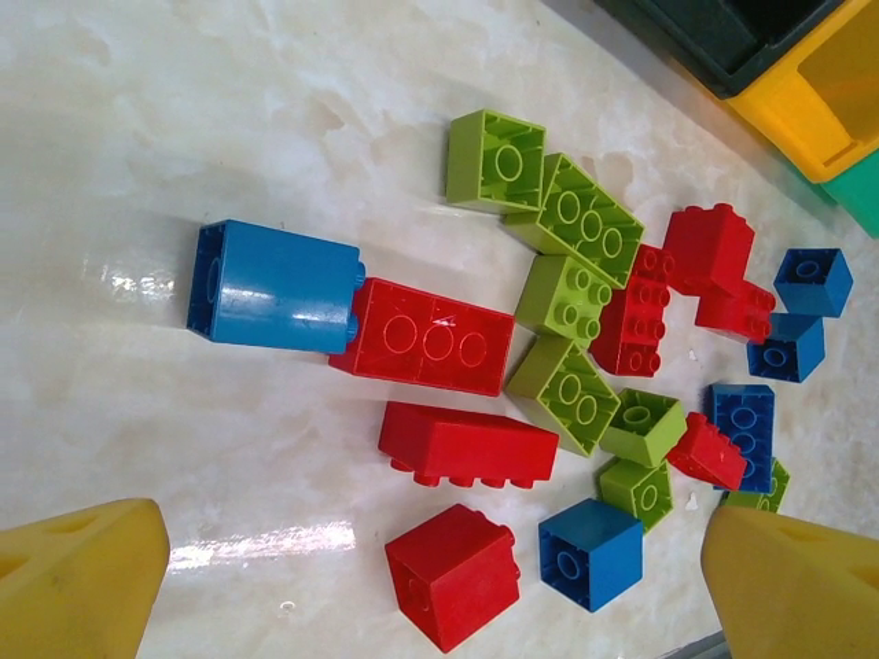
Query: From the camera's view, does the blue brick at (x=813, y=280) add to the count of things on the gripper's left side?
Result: no
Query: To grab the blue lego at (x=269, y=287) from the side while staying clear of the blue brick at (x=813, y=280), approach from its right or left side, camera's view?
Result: left
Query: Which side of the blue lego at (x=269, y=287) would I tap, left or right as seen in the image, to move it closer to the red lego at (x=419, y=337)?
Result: left
